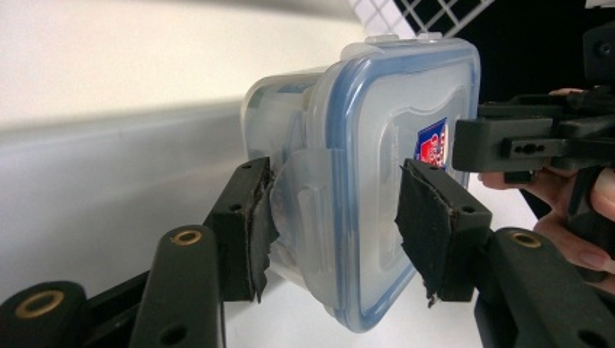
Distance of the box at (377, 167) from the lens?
9.8 cm

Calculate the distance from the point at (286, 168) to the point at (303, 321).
11.0 cm

